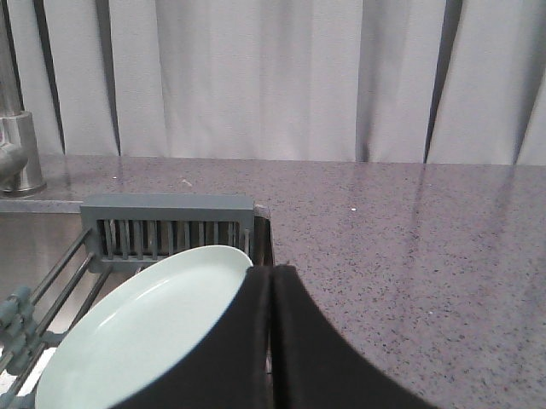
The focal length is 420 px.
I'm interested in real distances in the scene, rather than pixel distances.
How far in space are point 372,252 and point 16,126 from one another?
1.519ft

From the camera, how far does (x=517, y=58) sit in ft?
2.12

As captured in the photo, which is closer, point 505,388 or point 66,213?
point 505,388

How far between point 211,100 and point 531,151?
53.0 cm

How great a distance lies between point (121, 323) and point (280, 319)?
32.3cm

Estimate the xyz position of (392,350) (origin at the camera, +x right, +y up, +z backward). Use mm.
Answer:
(97, -129, -346)

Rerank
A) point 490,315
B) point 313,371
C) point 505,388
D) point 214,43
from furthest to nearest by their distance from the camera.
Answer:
point 214,43 > point 490,315 > point 505,388 > point 313,371

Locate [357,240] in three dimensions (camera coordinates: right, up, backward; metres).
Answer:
(0.098, -0.058, -0.493)

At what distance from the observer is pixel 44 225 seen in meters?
0.55

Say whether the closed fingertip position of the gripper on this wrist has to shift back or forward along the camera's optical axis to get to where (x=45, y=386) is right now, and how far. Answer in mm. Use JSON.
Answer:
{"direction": "forward", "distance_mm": 191}

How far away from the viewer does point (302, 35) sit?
0.64 meters

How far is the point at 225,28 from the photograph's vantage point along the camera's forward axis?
63.7cm

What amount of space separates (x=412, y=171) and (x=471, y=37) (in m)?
0.21

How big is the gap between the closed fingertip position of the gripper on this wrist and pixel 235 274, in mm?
242

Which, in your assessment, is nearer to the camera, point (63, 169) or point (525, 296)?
point (525, 296)

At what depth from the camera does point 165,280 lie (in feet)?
1.31

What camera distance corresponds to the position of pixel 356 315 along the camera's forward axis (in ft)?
1.24

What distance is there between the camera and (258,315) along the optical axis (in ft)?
0.29

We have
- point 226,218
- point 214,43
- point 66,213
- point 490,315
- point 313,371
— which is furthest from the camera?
point 214,43

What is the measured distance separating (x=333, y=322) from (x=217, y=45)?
0.45 meters

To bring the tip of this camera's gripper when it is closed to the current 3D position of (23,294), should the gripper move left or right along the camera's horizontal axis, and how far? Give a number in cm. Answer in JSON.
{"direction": "left", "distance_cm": 19.6}

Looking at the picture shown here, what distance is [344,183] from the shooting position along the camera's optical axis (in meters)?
0.64

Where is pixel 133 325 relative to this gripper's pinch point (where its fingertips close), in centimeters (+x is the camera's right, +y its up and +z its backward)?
(-11.7, -8.4, -24.0)

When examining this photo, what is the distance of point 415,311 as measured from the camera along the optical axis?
386 millimetres

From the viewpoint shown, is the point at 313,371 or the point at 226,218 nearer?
the point at 313,371

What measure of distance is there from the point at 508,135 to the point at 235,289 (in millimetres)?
572

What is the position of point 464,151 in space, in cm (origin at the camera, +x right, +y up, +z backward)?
(31.9, 6.6, -70.9)
